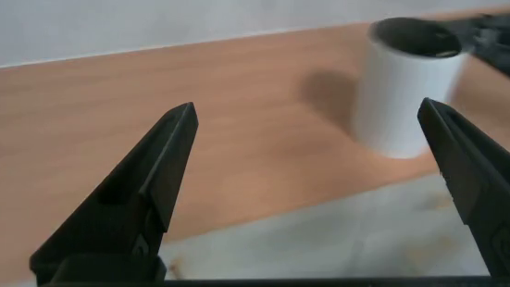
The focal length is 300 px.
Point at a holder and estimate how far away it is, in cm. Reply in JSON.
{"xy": [404, 83], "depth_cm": 43.6}
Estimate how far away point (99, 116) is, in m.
0.596
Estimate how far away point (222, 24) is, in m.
0.868
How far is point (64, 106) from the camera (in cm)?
61.9
